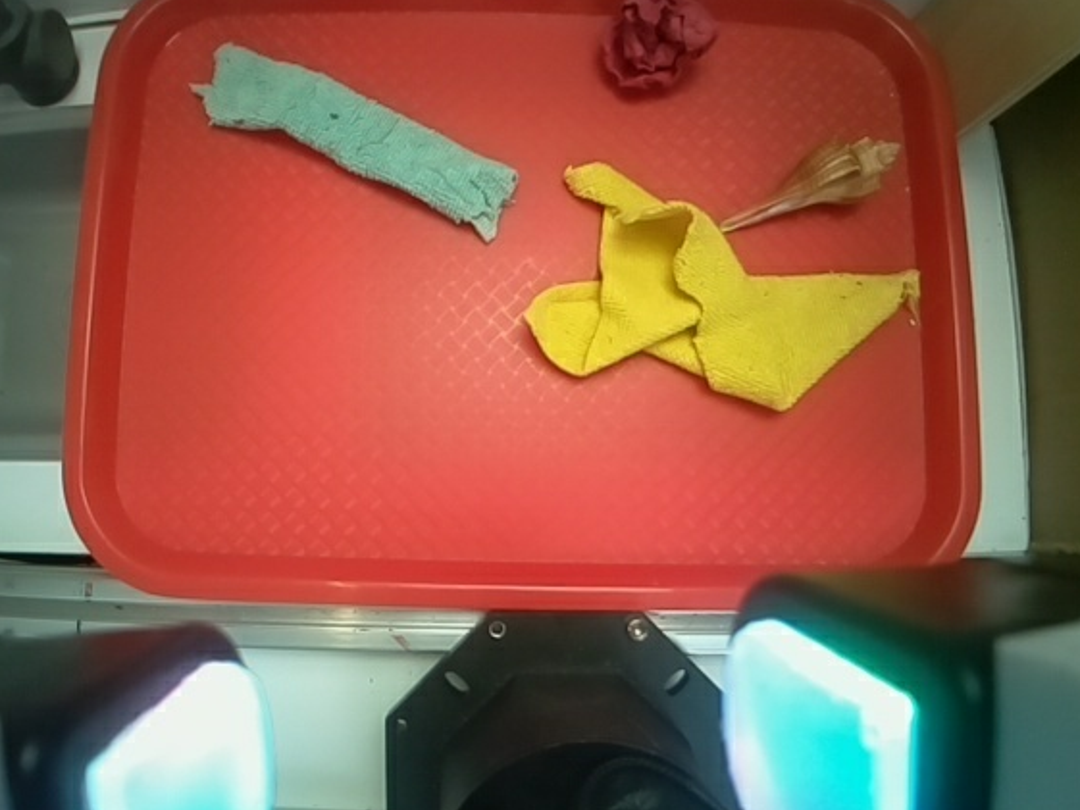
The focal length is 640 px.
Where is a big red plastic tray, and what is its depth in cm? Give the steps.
Location: (305, 453)
Endpoints: (77, 292), (969, 292)
Span in pixels = 969 − 77 = 892 px
Actual span ≈ 41.0 cm
Distance from the camera = focal length × actual span ÷ span in pixels = 640 × 41.0 ÷ 892 = 29.4 cm
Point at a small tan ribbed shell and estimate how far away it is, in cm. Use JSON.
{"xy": [824, 176], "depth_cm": 27.8}
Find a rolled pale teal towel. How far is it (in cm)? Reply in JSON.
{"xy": [355, 139], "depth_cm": 29.5}
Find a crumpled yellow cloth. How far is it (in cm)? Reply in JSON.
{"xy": [726, 301], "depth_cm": 27.6}
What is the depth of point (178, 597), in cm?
27.5
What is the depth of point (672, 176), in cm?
30.0
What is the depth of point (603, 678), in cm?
25.9
